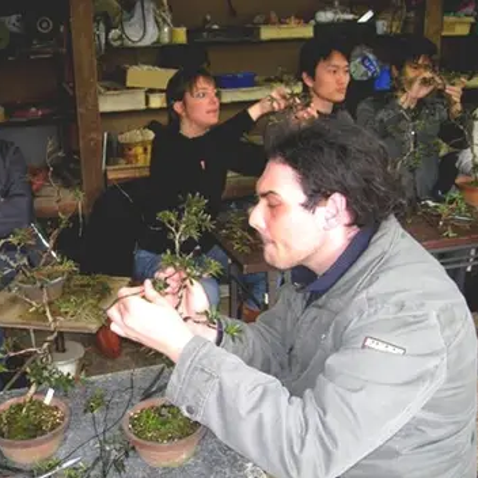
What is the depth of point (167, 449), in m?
1.506
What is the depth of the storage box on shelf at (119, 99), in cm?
466.8
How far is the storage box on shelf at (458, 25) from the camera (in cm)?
530.1
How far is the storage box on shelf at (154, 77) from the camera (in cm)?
471.1
